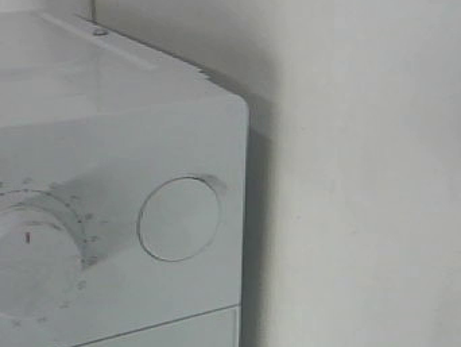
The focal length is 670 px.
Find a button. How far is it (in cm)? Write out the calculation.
Position in the image: (178, 216)
Edges: (178, 178), (178, 261)
Size in the image = 261 − 178 = 83 px
Physical size ≈ 3.2 cm
Distance from the camera = focal length × physical size / size in the image = 670 × 3.2 / 83 = 25.8 cm
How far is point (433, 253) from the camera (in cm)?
18.4
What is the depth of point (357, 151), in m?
0.209
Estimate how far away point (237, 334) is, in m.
0.284
